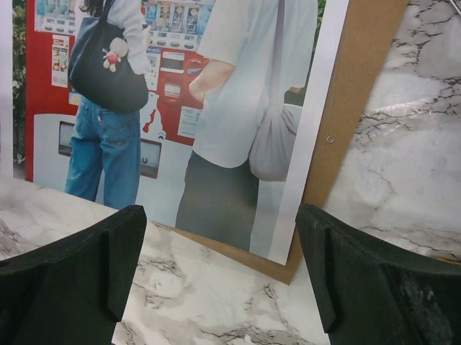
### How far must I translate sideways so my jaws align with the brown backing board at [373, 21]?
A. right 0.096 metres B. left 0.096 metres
A

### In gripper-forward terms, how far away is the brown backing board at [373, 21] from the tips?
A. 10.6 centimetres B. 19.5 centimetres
A

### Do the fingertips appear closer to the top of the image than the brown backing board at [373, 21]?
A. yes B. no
B

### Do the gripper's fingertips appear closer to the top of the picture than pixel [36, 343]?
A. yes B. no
A

